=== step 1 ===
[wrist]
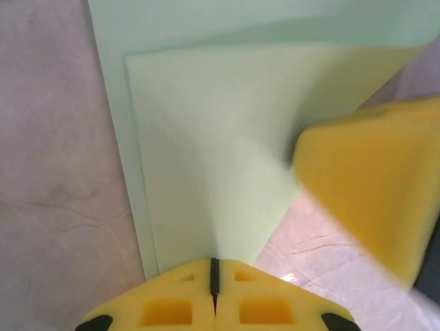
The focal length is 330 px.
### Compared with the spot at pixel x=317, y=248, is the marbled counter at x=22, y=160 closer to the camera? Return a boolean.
true

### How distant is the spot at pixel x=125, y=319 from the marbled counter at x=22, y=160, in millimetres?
35

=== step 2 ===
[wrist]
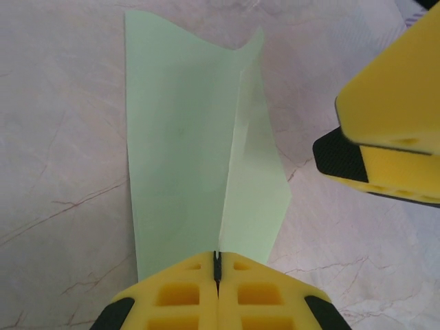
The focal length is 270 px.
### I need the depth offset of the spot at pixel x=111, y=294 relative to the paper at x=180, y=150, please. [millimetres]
-35

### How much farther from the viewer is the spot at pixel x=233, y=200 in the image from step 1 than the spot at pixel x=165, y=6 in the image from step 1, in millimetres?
27

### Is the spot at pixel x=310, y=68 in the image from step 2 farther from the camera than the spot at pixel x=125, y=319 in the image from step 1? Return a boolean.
true

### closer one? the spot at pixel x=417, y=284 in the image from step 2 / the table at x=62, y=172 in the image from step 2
table at x=62, y=172 in the image from step 2

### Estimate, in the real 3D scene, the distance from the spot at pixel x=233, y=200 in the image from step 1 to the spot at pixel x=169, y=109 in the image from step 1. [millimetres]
32

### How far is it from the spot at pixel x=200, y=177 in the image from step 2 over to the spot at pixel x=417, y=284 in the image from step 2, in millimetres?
222

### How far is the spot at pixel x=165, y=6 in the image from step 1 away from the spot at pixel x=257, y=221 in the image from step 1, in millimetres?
62

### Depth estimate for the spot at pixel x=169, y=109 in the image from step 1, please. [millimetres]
71

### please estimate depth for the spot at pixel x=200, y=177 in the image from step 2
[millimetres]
135

